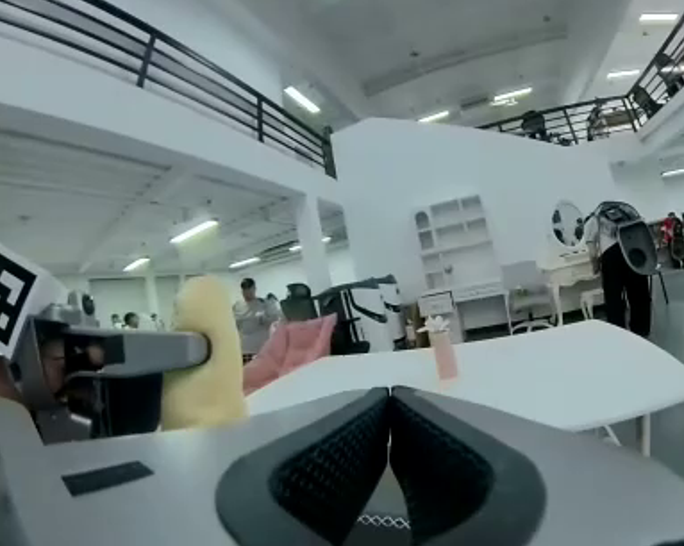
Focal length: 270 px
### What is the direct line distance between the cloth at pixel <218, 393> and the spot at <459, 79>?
8.48 meters

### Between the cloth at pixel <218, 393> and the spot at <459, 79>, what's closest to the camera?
the cloth at pixel <218, 393>

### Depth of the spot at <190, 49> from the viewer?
2.27 meters

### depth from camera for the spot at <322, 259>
3.69 meters

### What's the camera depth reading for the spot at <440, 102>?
6.95 meters

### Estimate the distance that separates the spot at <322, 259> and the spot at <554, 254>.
3.17 meters

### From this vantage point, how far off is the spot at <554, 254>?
2.90 meters

